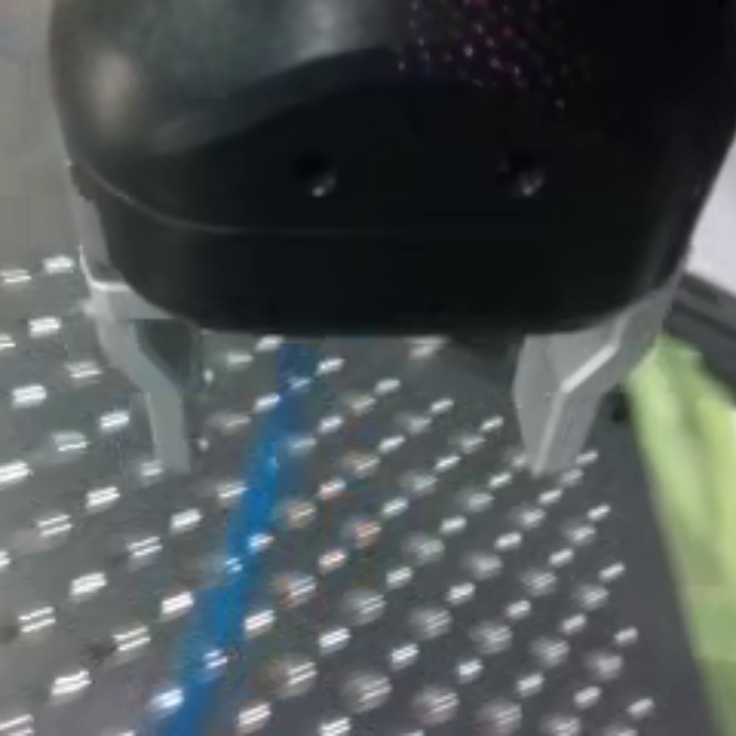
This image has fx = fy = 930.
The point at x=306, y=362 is 0.0 cm above the table.
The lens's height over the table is 17.2 cm.
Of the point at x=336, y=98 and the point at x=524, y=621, the point at x=524, y=621 is lower.
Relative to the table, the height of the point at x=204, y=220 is 11.4 cm.
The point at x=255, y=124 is 12.6 cm above the table.
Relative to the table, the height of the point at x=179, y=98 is 12.3 cm.
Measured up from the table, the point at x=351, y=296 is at 11.2 cm.
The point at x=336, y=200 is 12.3 cm above the table.
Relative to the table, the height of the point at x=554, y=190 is 13.4 cm.
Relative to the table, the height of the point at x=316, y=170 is 12.5 cm.
